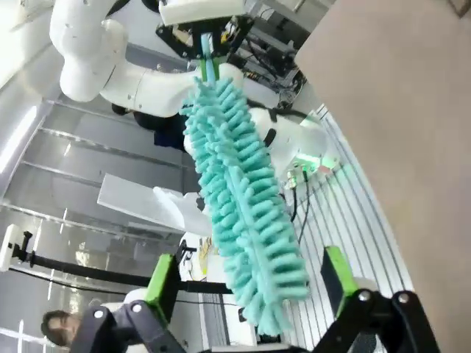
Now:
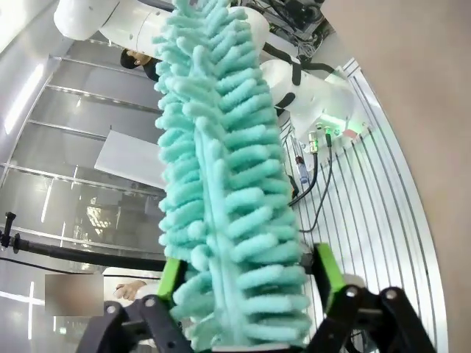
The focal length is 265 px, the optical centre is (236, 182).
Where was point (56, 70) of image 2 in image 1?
[48, 113]
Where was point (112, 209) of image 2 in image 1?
[101, 254]
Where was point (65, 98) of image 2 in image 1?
[57, 142]
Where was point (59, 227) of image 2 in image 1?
hidden
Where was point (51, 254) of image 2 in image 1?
[65, 270]
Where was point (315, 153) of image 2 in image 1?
[294, 188]
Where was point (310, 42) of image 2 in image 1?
[290, 88]
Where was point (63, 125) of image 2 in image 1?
[55, 168]
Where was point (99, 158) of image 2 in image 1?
[100, 195]
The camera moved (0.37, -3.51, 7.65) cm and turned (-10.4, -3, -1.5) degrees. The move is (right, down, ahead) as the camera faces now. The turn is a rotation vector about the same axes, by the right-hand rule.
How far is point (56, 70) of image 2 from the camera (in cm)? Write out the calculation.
Match in image 1: (48, 113)
Lens distortion: too large to triangulate
Depth by eye ~ 249.1 cm
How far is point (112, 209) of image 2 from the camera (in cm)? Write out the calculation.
Match in image 1: (101, 254)
Lens distortion: too large to triangulate
Depth by eye ~ 243.7 cm
